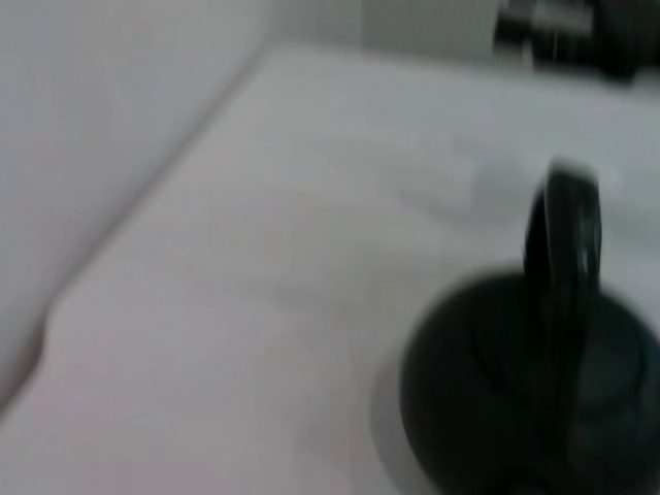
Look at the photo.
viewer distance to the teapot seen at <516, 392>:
282 millimetres
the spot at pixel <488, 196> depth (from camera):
530 millimetres
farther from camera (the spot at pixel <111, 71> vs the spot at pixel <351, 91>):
the spot at pixel <351, 91>
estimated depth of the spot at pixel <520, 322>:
297 millimetres
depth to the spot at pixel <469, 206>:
521 millimetres
